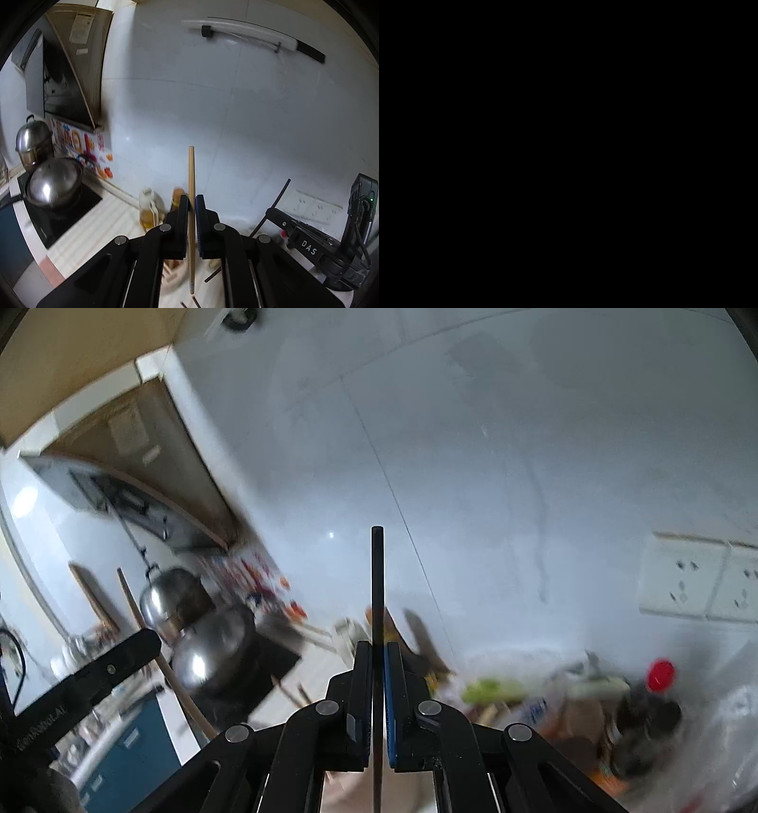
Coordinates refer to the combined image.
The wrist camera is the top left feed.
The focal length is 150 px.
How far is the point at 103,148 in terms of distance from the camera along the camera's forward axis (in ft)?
1.766

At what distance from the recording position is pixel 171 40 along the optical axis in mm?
275

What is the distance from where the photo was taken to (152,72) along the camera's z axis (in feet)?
1.090

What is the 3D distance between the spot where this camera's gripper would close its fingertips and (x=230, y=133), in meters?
0.252

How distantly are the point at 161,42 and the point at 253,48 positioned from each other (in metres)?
0.233

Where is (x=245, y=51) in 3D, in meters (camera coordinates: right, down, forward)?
(0.123, -0.243, 0.238)

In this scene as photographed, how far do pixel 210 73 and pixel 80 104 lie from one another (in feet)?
1.310

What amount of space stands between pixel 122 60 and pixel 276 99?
0.448 m

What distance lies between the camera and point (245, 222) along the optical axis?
42.4 cm

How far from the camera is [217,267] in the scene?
39.1 cm

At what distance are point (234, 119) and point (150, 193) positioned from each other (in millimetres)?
351

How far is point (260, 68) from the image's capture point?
9.67 inches

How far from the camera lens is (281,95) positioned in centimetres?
25.4

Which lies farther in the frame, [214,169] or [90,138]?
[90,138]

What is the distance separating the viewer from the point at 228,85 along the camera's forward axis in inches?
11.44

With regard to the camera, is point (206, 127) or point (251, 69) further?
point (206, 127)

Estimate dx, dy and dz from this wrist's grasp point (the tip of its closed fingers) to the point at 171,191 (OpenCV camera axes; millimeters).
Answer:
(-66, 72, 366)

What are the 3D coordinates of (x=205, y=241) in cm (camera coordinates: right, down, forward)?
(0.8, 4.3, 6.8)

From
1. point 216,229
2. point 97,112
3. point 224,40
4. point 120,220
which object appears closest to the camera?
point 216,229

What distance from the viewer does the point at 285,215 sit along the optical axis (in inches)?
5.91

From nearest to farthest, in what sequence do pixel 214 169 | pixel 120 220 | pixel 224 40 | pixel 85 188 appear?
pixel 224 40
pixel 214 169
pixel 120 220
pixel 85 188

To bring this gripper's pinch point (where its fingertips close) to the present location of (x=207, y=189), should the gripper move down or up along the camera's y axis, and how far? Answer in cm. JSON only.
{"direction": "down", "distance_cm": 5.6}

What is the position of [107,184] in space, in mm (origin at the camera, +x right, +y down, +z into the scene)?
(-414, 119, 633)

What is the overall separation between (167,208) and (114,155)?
302mm

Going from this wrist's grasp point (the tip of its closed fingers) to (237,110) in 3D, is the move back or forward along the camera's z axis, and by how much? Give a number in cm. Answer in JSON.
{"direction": "forward", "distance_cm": 17.8}

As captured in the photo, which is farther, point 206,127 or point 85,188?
point 85,188

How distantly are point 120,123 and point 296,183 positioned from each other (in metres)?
0.589
